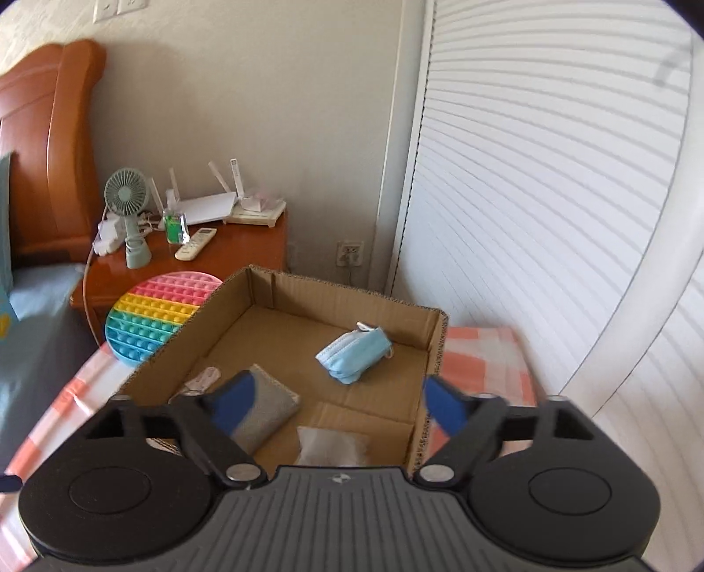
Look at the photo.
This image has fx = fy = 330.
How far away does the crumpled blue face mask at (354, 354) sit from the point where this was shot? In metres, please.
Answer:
I'd estimate 0.332 metres.
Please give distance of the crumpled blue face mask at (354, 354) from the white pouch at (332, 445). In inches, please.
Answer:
I get 3.8 inches.
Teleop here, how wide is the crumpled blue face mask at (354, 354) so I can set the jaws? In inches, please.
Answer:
Somewhere near 1.8 inches.
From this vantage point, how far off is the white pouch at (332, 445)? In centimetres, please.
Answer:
Looks like 27.4 centimetres.
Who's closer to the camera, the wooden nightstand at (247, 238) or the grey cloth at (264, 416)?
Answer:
The grey cloth is closer.
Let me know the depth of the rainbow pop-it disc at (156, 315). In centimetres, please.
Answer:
Estimated at 41.0 centimetres.
